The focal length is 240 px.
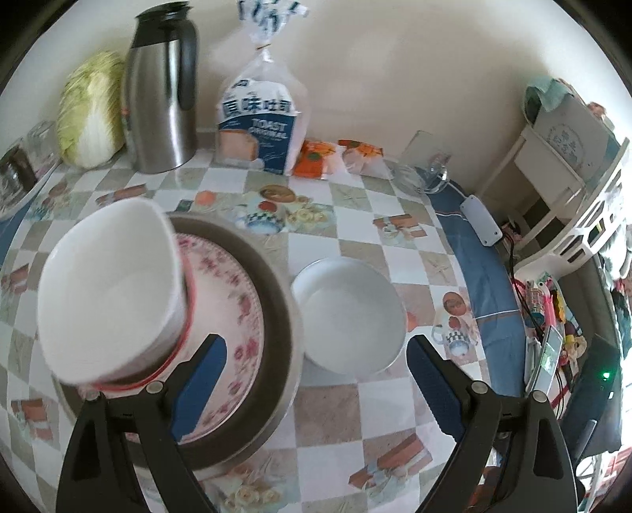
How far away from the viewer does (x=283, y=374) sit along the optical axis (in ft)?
0.53

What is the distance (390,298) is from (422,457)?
0.638 ft

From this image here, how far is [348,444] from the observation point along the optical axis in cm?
19.2

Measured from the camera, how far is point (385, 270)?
1.036 feet

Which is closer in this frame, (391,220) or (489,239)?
(391,220)

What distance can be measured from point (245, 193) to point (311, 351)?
0.23m

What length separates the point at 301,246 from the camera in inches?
11.81

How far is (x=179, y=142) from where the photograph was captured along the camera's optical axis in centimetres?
29.6

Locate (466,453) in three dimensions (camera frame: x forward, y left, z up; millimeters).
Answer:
(42, -41, -49)

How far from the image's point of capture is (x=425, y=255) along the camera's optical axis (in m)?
0.35

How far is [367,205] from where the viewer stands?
37.9cm

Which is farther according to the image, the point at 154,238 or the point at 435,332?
the point at 435,332

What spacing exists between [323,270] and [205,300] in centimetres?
11.4

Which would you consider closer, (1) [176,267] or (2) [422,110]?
(1) [176,267]

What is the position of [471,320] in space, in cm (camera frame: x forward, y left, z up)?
(31.3, -24.1, -7.7)

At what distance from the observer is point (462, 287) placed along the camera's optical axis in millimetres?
343

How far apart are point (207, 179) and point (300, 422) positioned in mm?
340

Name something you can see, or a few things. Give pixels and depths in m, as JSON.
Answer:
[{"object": "tablecloth", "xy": [356, 197], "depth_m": 0.382}, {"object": "white bowl", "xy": [350, 315], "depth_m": 0.245}, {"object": "steel flask", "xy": [161, 90], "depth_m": 0.210}]
